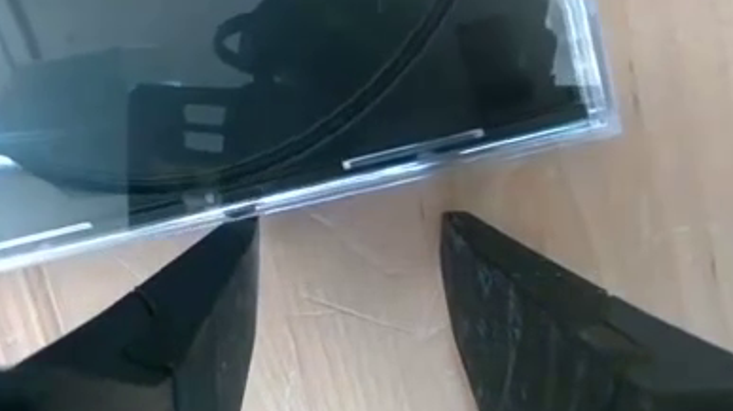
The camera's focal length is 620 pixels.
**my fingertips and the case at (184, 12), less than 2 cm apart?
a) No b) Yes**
a)

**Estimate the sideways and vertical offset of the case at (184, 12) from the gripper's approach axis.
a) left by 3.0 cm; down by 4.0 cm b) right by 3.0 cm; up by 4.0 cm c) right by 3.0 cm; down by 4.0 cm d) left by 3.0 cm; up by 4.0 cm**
d)

